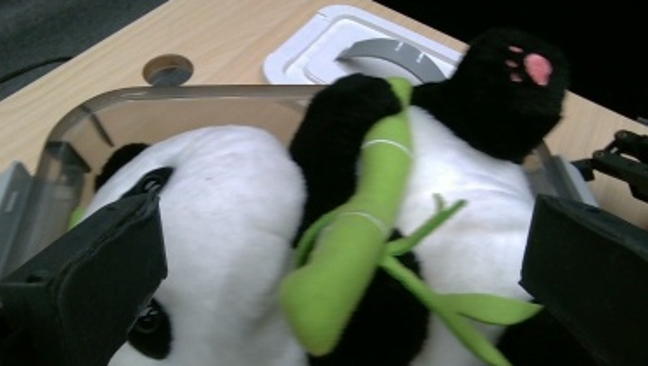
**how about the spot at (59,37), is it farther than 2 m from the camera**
no

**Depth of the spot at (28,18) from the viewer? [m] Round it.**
Its depth is about 1.3 m.

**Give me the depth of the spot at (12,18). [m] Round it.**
1.3 m.

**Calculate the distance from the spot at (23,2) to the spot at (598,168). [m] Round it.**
About 1.8 m, straight-line.

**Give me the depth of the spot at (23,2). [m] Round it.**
Roughly 1.3 m.

